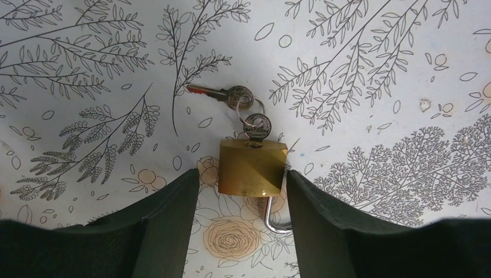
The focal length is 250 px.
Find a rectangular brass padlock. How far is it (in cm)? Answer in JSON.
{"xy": [253, 160], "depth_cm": 13.4}
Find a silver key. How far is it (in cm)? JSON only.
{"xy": [256, 133], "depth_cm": 14.0}
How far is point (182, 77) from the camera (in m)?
0.127
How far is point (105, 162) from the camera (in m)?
0.145
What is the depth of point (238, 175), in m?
0.137
